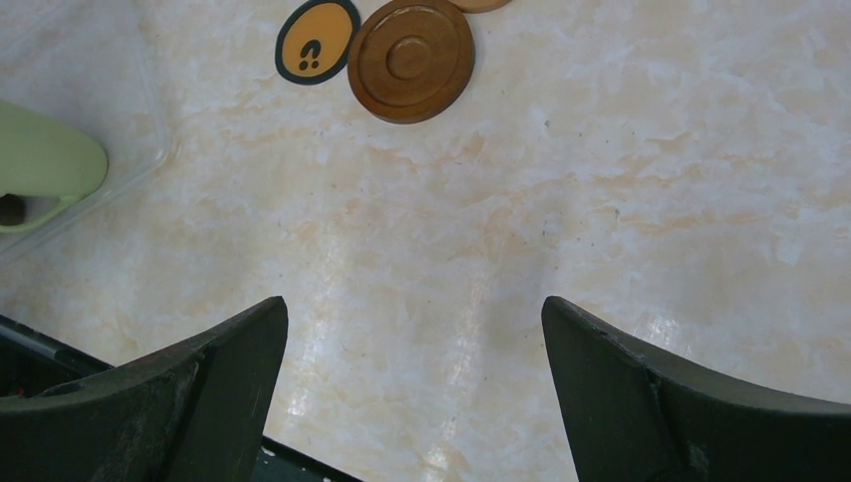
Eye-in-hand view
Input: remaining fingertip advance to the green cup at (51, 156) (cm)? Round it. Spell it out.
Output: Twenty-four centimetres.
Input: Which way to the green cup at (51, 156) from the tool tip, left or right?
Output: Left.
